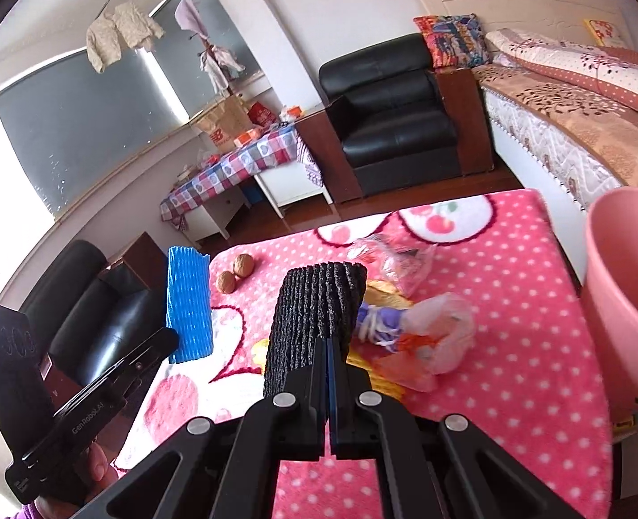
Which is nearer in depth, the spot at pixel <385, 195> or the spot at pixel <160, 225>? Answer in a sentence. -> Comparing how far the spot at pixel <385, 195> and the spot at pixel <160, 225> are from the camera, the nearer is the spot at pixel <385, 195>.
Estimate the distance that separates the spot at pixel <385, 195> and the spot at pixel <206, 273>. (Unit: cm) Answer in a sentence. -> distance from the spot at pixel <385, 195> to the spot at pixel <206, 273> is roughly 133 centimetres
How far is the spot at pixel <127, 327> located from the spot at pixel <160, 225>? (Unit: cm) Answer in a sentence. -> The direct distance between the spot at pixel <127, 327> and the spot at pixel <160, 225> works out to 117 centimetres.
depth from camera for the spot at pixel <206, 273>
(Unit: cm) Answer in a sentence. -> Looking through the camera, the spot at pixel <206, 273> is about 20 centimetres away.
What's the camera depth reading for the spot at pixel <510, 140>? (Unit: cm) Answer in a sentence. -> From where the picture was taken, the spot at pixel <510, 140> is about 82 centimetres away.
